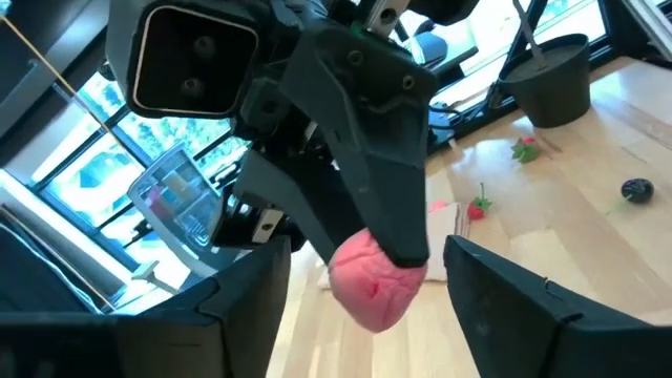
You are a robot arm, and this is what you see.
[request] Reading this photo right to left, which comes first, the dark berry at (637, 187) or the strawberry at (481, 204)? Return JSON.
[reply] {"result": "the dark berry"}
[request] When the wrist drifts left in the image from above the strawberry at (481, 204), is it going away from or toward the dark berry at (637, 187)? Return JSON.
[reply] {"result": "away from"}
